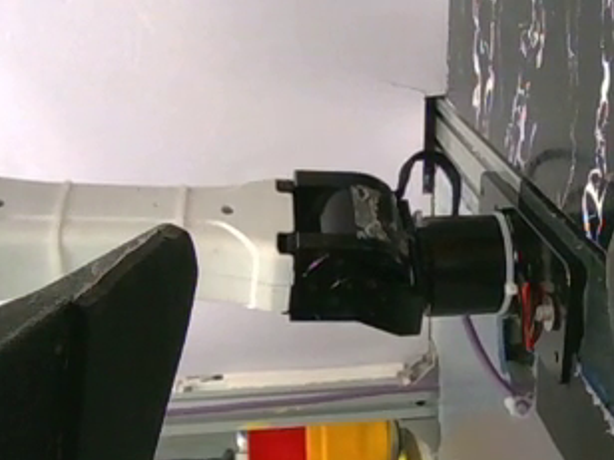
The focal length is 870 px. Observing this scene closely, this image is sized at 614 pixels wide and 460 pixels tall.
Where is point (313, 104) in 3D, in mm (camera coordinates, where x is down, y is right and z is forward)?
(-117, 9, 805)

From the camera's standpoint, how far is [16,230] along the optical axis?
47.6 centimetres

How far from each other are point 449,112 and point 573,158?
32.3 centimetres

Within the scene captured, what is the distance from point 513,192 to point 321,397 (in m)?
0.374

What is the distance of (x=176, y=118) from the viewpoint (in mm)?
805

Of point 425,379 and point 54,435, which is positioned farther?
point 425,379

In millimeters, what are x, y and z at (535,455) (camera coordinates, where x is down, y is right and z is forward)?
(136, 140, 524)

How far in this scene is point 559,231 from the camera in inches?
18.56

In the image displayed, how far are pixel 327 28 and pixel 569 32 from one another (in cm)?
37.6

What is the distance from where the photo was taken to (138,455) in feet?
0.431

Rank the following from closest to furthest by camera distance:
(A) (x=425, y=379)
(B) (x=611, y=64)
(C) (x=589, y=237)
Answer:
(B) (x=611, y=64)
(C) (x=589, y=237)
(A) (x=425, y=379)

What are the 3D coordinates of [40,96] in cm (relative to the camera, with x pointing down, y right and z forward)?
(-11.9, -22.9, 79.1)

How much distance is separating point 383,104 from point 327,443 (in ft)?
1.440

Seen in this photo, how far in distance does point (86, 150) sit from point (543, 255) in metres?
0.475

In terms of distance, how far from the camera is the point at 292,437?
1.105 meters

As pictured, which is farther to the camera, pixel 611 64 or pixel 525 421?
pixel 525 421

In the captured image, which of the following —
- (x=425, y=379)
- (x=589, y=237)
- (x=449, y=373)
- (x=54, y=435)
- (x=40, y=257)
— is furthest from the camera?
(x=425, y=379)

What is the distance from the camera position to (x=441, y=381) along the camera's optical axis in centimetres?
83.4

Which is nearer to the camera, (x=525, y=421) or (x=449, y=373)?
(x=525, y=421)

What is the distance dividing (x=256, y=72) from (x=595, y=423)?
0.481 metres

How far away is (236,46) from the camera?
30.86 inches

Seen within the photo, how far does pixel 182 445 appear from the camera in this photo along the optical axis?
90.1cm

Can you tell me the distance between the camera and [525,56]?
20.32 inches
